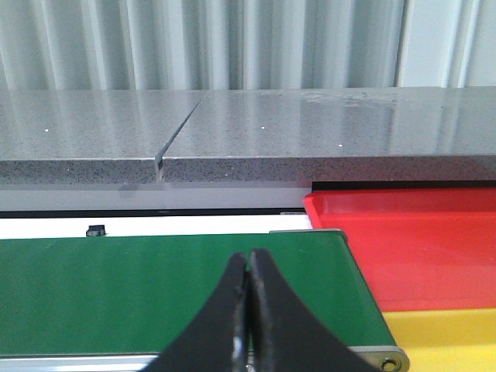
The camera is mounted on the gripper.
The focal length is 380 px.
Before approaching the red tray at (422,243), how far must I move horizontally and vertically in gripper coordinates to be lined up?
right 8.7 in / down 6.9 in
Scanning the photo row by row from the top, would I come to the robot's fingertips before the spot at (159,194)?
no
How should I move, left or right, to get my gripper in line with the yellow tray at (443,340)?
right
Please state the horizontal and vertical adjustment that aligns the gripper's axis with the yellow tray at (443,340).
right 6.5 in / down 6.8 in
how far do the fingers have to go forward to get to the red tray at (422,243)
12.6 in
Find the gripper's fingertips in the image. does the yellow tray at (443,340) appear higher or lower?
lower
